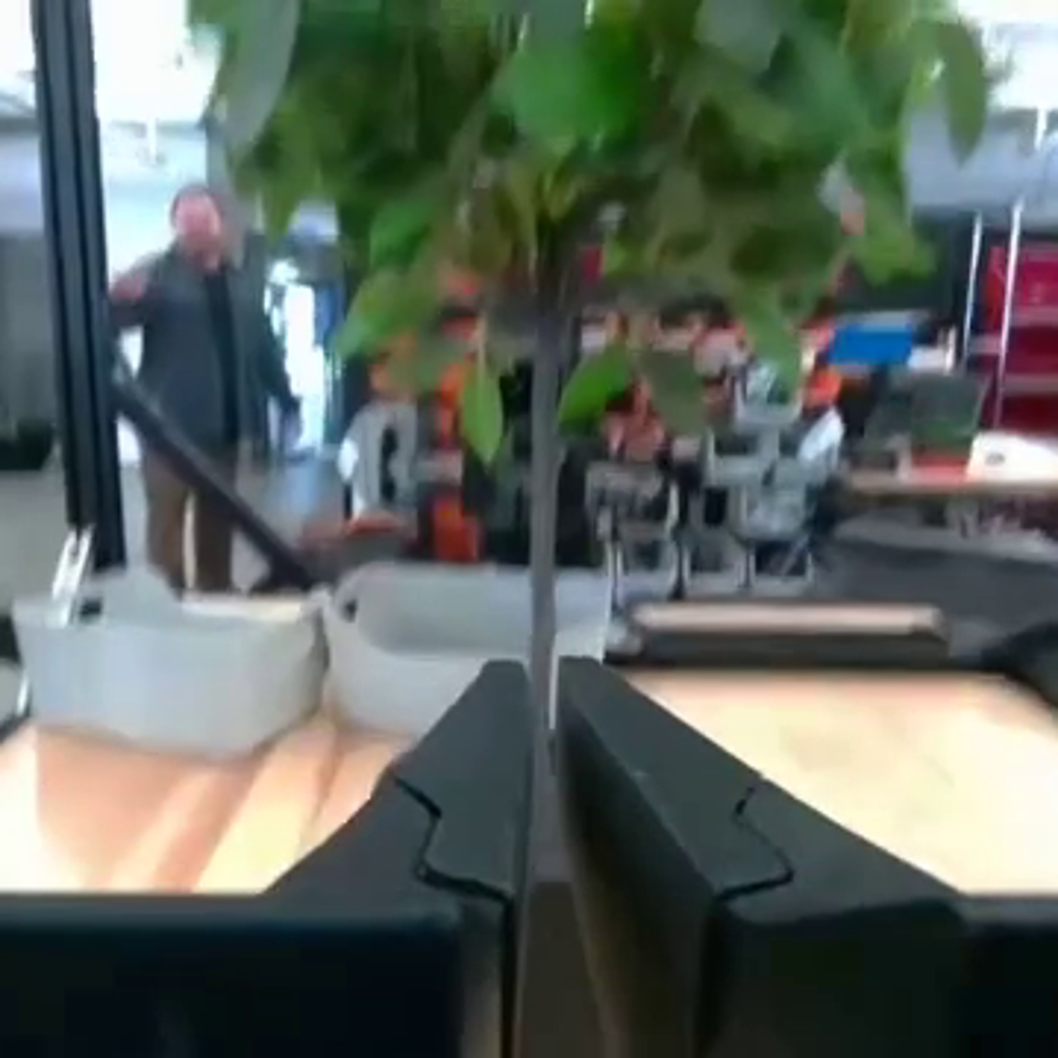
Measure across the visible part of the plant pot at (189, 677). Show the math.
Physical size ≈ 20.2 cm
Edges: (20, 644), (322, 688)
Size in the image = sqrt((322 - 20)^2 + (688 - 644)^2) = 305 px
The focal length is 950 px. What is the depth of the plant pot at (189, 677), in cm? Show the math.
Distance = focal length * physical size / size in the image = 950 * 20.2 / 305 = 62.9 cm
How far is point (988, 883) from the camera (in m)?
0.46
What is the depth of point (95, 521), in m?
0.76
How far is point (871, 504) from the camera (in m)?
2.39
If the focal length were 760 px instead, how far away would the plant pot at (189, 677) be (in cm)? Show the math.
Distance = focal length * physical size / size in the image = 760 * 20.2 / 305 = 50.3 cm
